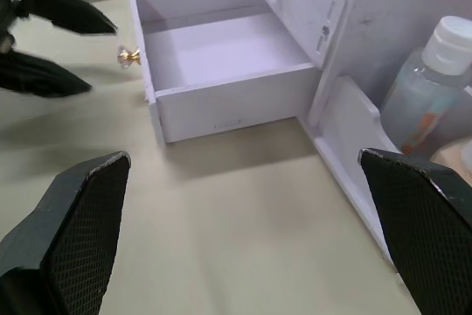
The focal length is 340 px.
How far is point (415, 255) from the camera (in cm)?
7.6
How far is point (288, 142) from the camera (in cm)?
25.5
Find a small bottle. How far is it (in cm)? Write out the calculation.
Position in the image: (431, 80)
Edge pixels: (405, 61), (456, 98)
Apparent span = √((456 − 405)² + (98 − 61)²) = 63 px
Actual span ≈ 3.2 cm
Depth = focal length × actual span ÷ apparent span = 340 × 3.2 ÷ 63 = 17.3 cm
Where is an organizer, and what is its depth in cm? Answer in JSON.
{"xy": [303, 32], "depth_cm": 21.8}
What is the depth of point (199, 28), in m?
0.316
